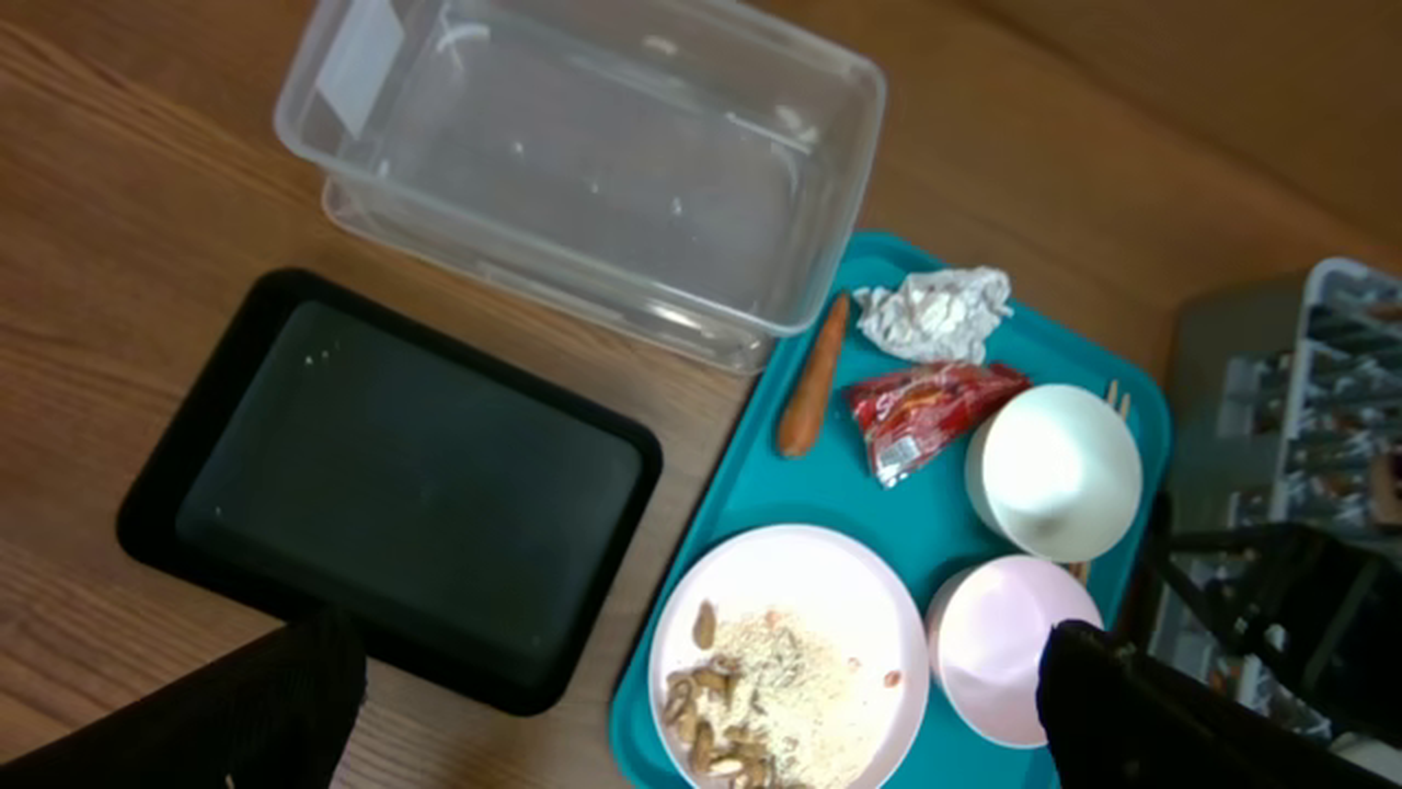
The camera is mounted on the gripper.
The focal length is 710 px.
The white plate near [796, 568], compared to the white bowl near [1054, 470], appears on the left side in the image.
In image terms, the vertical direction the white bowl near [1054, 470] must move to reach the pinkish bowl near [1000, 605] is down.
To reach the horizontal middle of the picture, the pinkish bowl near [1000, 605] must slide left.
